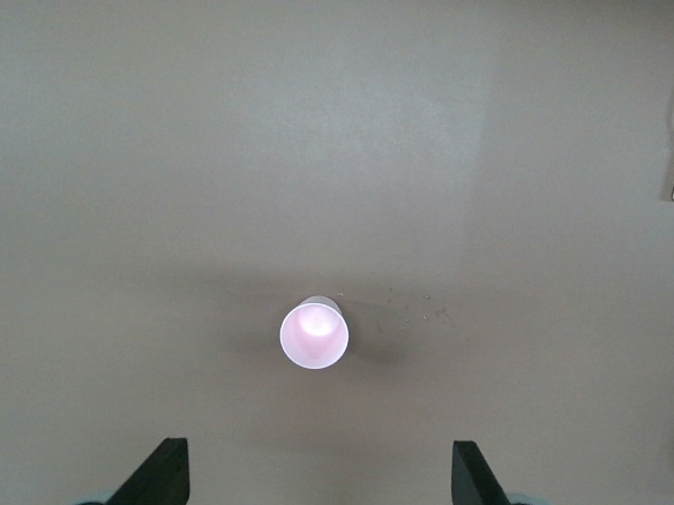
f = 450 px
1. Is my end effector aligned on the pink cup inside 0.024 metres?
nope
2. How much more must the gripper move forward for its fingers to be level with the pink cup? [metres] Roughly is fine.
0.41 metres
